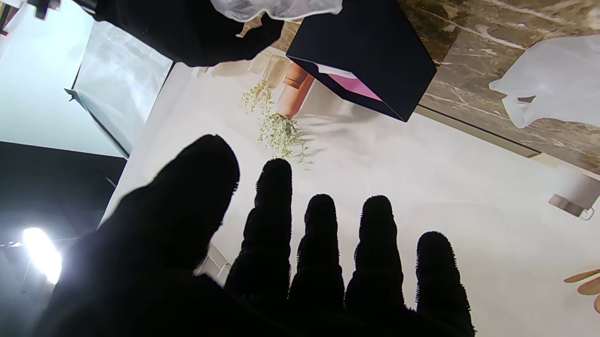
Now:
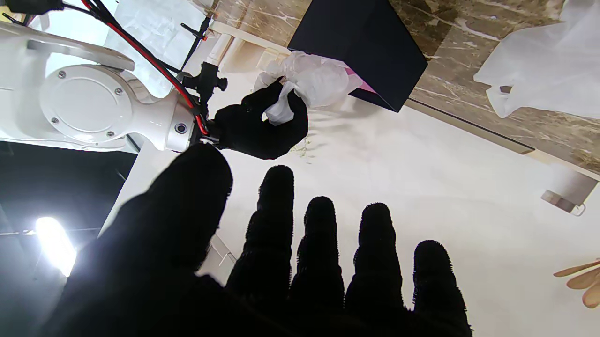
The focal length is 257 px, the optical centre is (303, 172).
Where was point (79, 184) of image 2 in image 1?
[67, 191]
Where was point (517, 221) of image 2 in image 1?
[525, 226]
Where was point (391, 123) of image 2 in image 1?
[392, 127]
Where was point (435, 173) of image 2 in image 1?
[438, 178]
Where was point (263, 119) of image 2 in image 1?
moved
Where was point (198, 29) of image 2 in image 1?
hidden
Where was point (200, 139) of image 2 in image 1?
moved
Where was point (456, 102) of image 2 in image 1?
[464, 107]
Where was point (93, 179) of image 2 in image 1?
[82, 186]
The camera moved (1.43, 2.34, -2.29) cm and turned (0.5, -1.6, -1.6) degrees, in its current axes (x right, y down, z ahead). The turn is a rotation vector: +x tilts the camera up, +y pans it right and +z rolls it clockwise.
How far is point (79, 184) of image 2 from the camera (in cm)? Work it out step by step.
Same point in image 1: (67, 191)
Lens distortion: small
Corrected for the turn = (67, 191) rotated by (-0.5, 1.6, 1.6) degrees = (79, 186)
Parallax in y = 186 - 184 = 2 px, too small to triangulate
Depth ≈ 254.4 cm
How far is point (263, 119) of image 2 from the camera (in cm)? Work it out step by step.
Same point in image 1: it moved, so can't triangulate
Depth ≈ 33.0 cm
